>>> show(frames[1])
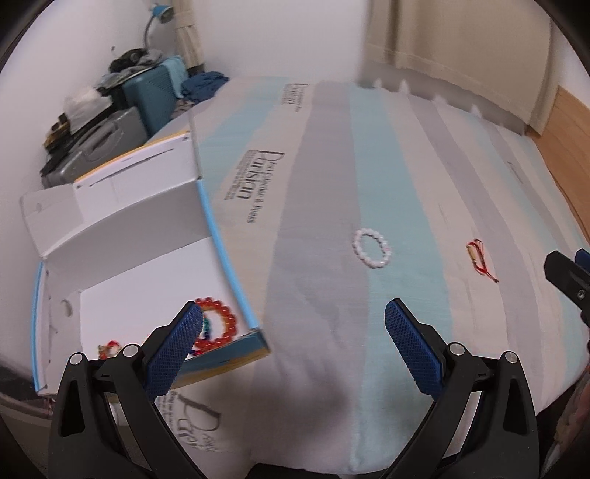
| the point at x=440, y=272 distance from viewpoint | 0.330 m |
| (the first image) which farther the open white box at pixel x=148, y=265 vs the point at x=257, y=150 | the point at x=257, y=150 |
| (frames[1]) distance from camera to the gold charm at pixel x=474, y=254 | 0.345 m |
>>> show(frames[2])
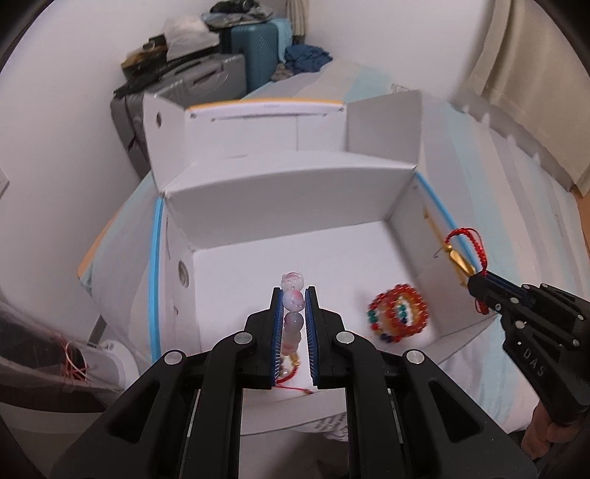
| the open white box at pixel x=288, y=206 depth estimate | 0.288 m |
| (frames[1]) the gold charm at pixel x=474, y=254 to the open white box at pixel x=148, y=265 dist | 0.613 m |
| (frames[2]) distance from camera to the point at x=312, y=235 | 0.343 m |
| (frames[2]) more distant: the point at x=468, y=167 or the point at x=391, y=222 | the point at x=468, y=167 |
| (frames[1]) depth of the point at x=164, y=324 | 0.280 m |
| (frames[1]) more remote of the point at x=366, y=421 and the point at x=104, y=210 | the point at x=104, y=210 |
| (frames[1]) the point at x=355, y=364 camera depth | 0.254 m |
